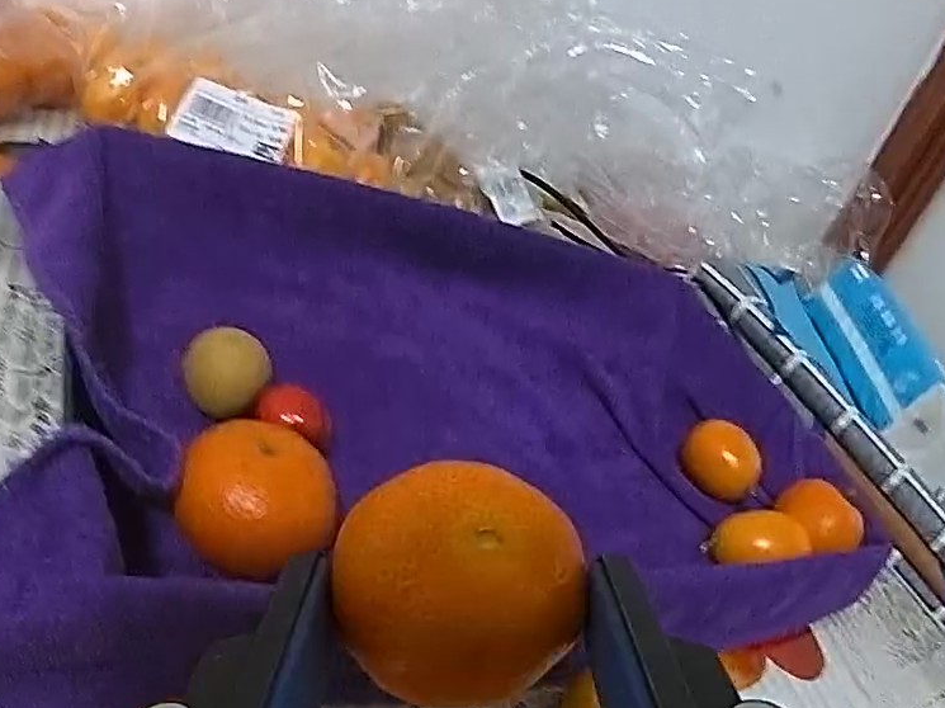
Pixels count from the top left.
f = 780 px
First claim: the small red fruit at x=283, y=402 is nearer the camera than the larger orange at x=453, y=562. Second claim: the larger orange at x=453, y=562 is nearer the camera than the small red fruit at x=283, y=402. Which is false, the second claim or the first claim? the first claim
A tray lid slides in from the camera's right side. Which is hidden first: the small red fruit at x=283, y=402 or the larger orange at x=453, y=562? the larger orange
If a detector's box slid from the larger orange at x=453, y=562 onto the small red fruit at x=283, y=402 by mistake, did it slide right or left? left
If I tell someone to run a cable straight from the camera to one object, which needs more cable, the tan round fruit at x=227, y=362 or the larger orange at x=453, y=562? the tan round fruit
